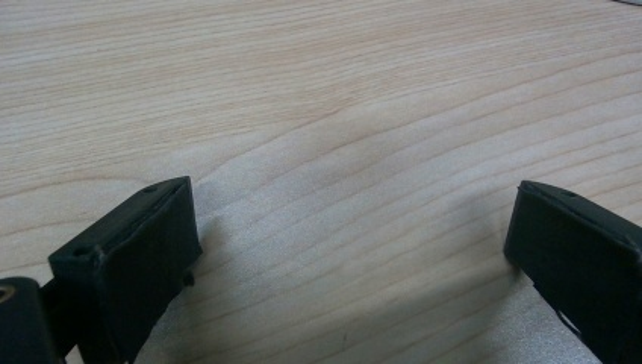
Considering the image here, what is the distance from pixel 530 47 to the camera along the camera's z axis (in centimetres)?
14.4

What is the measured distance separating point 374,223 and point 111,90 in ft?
0.380

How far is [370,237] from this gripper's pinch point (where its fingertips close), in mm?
13

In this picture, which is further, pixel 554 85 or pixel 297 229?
pixel 554 85

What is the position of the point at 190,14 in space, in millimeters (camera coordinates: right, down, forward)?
(-59, -75, 147)

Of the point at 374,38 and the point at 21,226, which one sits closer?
the point at 21,226

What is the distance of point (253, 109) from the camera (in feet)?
0.421

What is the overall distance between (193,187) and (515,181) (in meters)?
0.116

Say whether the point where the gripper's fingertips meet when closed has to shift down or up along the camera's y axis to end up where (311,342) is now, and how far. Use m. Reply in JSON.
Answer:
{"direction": "down", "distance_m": 0.040}

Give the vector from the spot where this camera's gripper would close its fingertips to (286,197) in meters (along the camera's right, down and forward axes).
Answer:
(-0.021, -0.002, 0.001)

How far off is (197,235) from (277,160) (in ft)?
0.124

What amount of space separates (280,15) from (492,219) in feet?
0.402

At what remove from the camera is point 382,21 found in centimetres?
14.8

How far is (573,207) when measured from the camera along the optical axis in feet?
0.233

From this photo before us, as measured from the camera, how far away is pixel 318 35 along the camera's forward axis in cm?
14.5

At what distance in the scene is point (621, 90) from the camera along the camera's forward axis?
0.134 metres

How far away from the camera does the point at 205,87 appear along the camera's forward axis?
0.434 ft

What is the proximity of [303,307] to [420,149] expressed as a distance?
0.069 m

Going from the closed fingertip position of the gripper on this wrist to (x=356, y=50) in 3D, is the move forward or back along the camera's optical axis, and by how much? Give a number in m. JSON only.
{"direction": "forward", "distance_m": 0.028}

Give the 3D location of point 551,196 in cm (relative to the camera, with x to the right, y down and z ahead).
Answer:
(5.4, 0.3, 7.6)

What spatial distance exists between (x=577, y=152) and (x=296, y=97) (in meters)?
0.110

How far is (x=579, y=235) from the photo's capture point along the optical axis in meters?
0.068

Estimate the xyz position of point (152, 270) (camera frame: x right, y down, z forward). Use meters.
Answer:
(-0.037, 0.019, 0.072)

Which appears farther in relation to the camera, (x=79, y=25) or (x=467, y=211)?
(x=79, y=25)

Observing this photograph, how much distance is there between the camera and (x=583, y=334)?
0.069 meters
